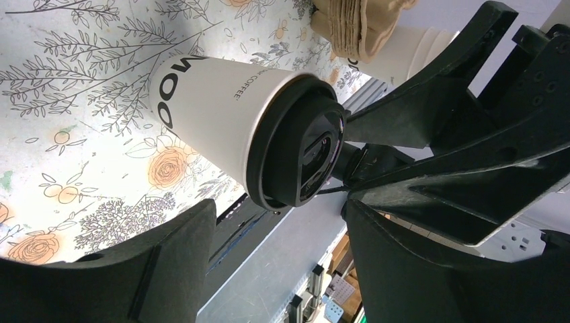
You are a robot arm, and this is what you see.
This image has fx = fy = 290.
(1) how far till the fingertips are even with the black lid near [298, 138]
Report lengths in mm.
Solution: 27 mm
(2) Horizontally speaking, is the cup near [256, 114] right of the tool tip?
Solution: no
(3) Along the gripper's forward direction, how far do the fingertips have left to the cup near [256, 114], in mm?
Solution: 35 mm
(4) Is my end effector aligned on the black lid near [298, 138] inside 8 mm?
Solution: no
